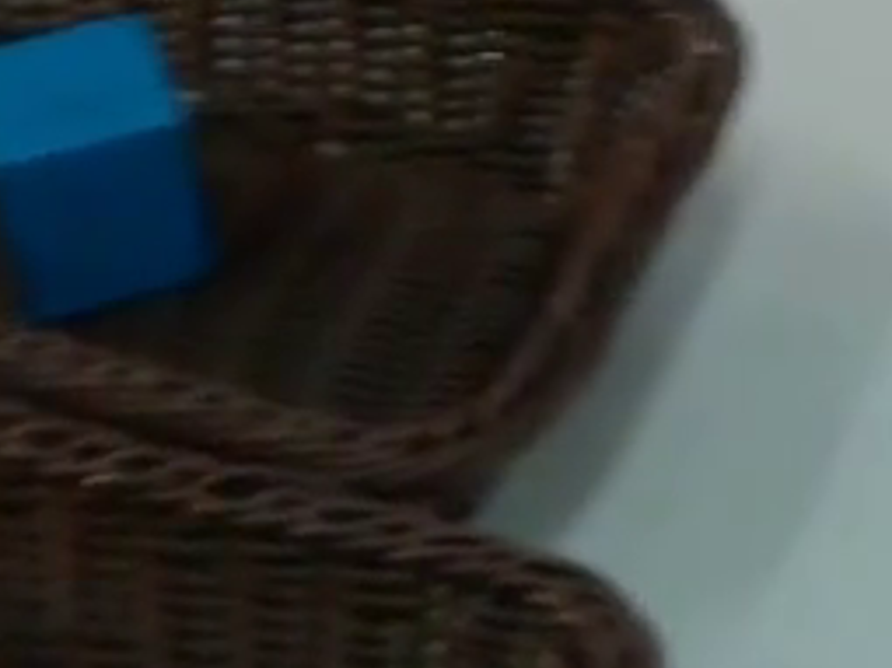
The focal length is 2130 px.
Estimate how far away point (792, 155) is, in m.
0.619
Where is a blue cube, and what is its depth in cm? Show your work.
Pixel: (75, 117)
Endpoints: (52, 32), (125, 299)
Span in the image = √((125 - 52)² + (299 - 32)²) = 277 px
Real span ≈ 6.7 cm
Depth = focal length · real span / span in the image = 2130 · 6.7 / 277 = 51.5 cm
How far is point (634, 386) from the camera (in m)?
0.559
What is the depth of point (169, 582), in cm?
46.0
